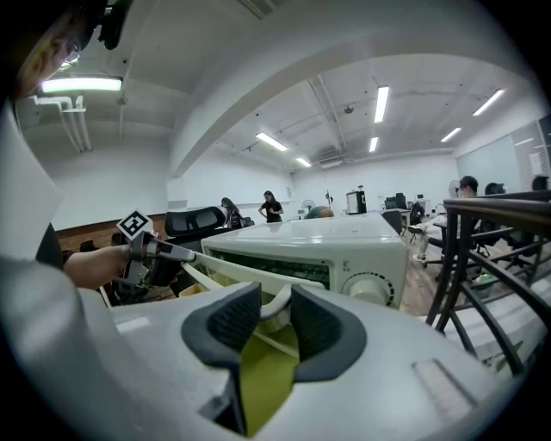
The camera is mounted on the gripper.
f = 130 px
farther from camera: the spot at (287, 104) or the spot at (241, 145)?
The spot at (241, 145)
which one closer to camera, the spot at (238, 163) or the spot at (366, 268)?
The spot at (366, 268)
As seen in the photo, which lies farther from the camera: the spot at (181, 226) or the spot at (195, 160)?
The spot at (195, 160)
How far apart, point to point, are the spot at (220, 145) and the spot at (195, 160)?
1.72m
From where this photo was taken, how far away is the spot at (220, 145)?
3.24m
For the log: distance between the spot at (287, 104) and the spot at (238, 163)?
2.18m
